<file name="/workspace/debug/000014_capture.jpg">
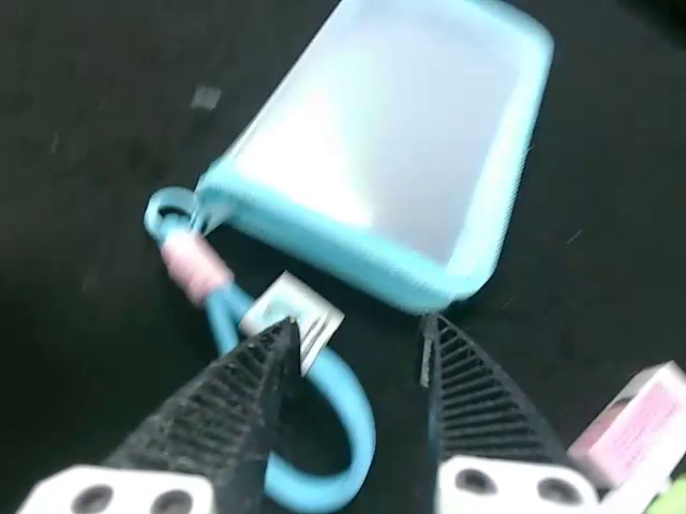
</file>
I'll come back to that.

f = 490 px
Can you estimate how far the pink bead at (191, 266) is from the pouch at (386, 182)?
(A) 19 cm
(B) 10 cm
(B) 10 cm
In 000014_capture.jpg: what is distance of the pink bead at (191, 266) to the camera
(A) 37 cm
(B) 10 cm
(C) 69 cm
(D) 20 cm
(D) 20 cm
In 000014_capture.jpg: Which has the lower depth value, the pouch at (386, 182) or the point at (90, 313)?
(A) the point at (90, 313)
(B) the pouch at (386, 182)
(A) the point at (90, 313)
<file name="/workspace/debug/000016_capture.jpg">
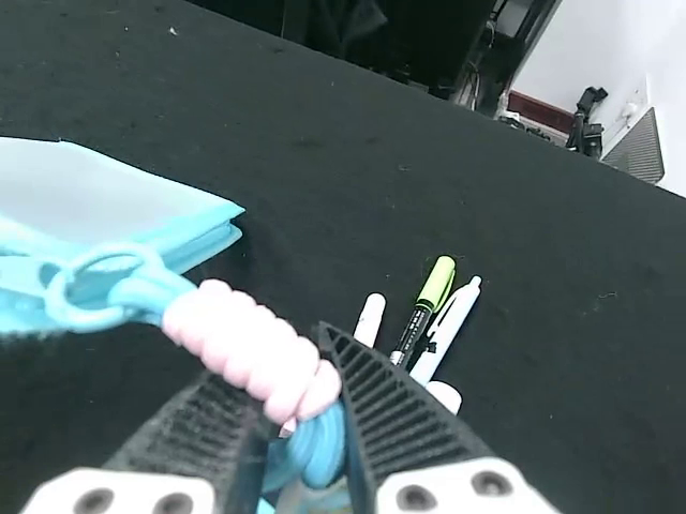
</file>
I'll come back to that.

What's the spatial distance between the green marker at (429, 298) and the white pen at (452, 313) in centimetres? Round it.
2 cm
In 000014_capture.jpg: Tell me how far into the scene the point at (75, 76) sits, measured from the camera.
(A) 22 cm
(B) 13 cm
(A) 22 cm
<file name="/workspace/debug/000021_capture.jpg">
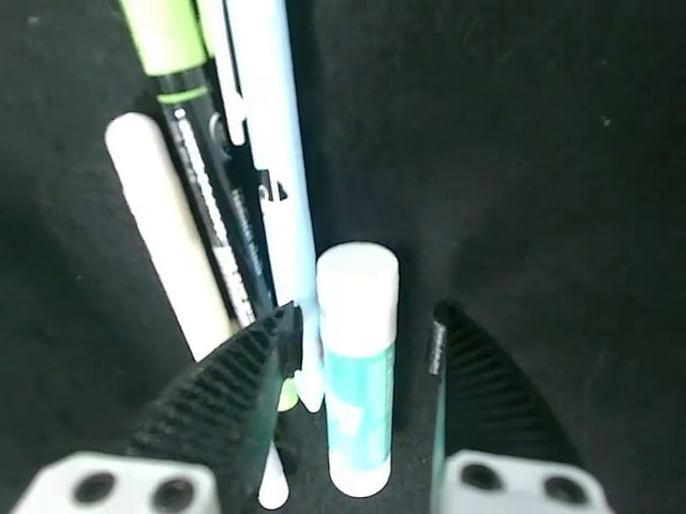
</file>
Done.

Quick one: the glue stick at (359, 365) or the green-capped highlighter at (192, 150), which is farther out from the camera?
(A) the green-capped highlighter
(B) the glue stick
(B) the glue stick
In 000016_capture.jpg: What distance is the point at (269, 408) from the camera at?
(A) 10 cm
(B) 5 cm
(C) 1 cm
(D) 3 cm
(A) 10 cm
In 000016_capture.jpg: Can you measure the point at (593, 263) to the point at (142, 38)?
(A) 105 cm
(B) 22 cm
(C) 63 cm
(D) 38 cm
(D) 38 cm
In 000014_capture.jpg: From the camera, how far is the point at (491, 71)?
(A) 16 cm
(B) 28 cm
(B) 28 cm
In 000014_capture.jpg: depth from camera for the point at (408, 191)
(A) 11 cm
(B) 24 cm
(B) 24 cm
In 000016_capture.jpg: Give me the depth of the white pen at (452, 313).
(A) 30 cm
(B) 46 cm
(A) 30 cm
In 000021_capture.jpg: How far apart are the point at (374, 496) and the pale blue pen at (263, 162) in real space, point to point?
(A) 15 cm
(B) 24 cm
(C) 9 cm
(A) 15 cm
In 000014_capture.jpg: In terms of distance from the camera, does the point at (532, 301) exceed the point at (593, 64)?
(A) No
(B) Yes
(A) No
